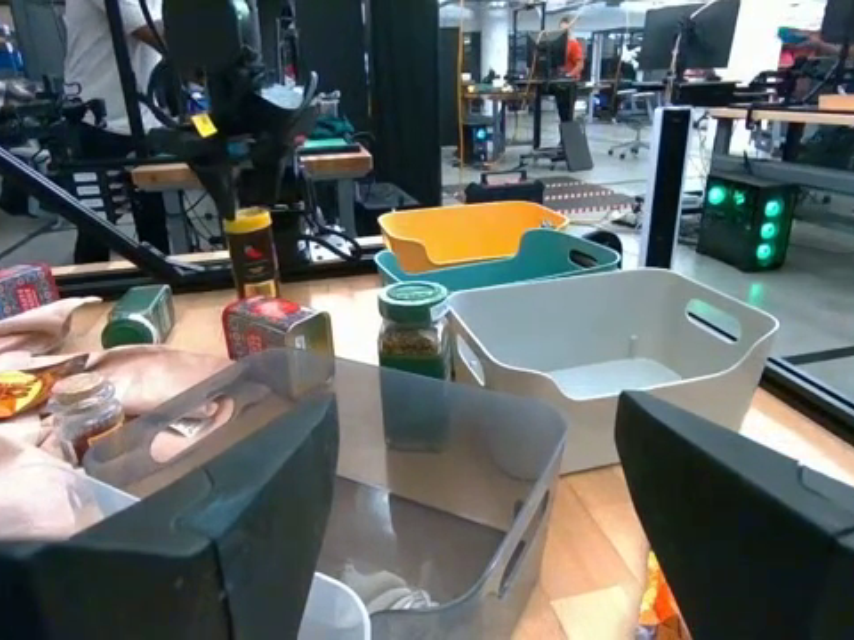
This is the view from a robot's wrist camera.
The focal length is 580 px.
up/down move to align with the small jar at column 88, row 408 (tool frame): down: 129 mm
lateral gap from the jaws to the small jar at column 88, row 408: left: 229 mm
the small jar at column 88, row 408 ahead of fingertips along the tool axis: 231 mm
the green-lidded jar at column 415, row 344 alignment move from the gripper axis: left: 17 mm, down: 84 mm
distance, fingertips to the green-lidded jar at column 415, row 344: 249 mm
